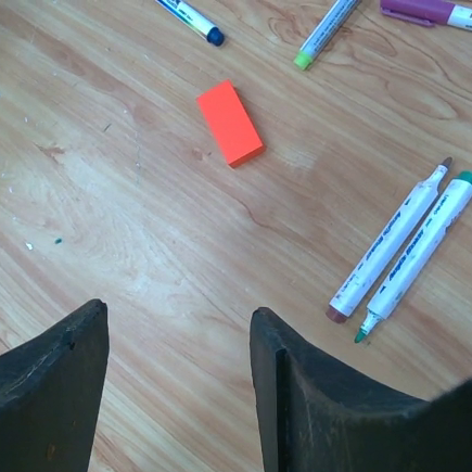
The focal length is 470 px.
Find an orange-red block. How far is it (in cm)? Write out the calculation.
Position in the image: (225, 113)
Edges: (213, 133), (247, 115)
Size in pixels = sqrt((247 - 213)**2 + (133 - 115)**2) = 38 px
True size ~ 2.4 cm
Depth = focal length * true size / size in pixels = 470 * 2.4 / 38 = 29.7 cm
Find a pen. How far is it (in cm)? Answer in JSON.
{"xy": [460, 189], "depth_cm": 25.0}
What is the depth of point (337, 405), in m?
0.07
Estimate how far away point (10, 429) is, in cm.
7.0
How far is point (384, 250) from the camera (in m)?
0.26
